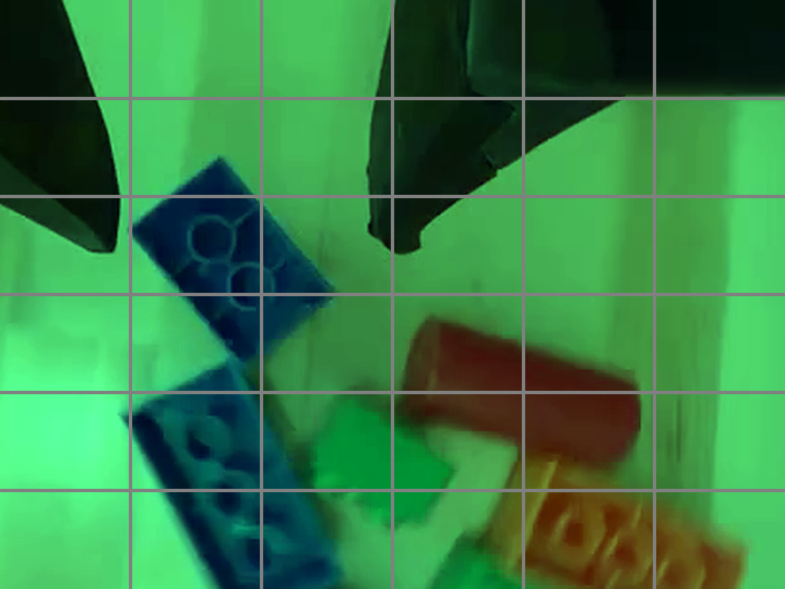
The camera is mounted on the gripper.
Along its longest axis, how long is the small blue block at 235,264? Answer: Around 48 millimetres.
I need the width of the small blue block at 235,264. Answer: Around 31 millimetres.
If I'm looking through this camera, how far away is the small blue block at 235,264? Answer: Around 164 millimetres.
